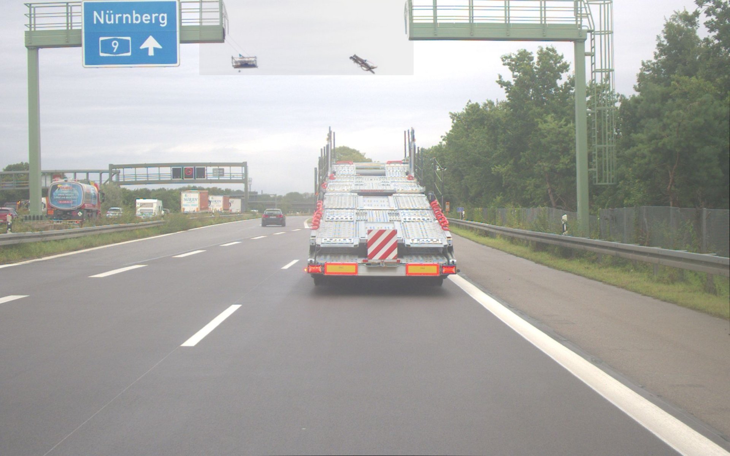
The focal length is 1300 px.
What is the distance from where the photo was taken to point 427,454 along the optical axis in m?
7.94

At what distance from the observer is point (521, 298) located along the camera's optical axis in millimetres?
21361

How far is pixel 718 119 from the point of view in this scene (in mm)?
36985

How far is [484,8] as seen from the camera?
44538 millimetres

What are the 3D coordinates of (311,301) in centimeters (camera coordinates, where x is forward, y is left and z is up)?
(2013, 80, -120)

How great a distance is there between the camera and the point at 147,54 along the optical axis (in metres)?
44.0

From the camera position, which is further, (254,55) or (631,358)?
(254,55)

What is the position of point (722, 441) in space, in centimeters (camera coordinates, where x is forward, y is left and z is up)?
(848, -234, -141)

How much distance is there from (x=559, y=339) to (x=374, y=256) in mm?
6457

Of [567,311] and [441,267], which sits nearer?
[567,311]

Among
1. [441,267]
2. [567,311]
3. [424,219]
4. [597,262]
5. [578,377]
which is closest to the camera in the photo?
[578,377]

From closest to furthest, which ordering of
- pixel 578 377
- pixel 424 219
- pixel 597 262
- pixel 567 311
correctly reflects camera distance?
pixel 578 377
pixel 567 311
pixel 424 219
pixel 597 262

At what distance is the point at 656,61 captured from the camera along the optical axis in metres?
70.2

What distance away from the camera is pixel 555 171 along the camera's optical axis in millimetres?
74484

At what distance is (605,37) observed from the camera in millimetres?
44885

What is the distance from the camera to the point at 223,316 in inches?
684

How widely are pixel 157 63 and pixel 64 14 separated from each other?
3811mm

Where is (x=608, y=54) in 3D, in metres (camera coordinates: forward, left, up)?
(44.90, -8.49, 5.79)

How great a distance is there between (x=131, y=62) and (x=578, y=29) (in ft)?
50.2

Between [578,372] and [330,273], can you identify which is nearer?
[578,372]

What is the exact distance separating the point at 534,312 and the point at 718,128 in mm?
20694

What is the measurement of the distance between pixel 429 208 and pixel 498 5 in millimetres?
20084

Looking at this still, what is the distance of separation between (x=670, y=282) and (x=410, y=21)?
72.9ft
